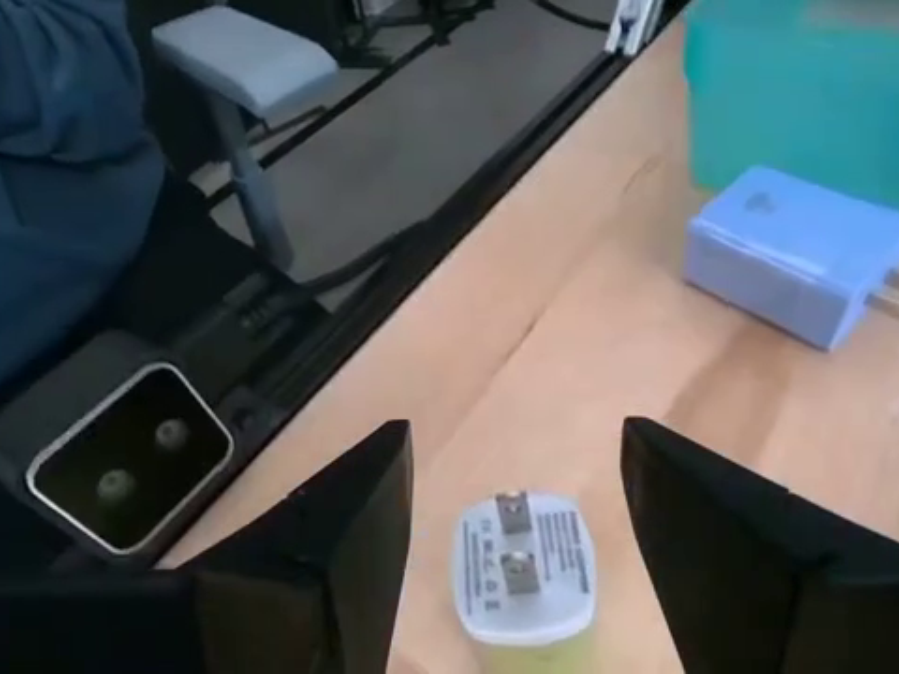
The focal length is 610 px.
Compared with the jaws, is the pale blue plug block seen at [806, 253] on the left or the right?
It's right for the pale blue plug block seen at [806, 253].
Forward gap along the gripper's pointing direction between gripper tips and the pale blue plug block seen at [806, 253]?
9.0 centimetres from the fingertips.
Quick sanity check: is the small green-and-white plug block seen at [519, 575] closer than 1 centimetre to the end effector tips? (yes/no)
no
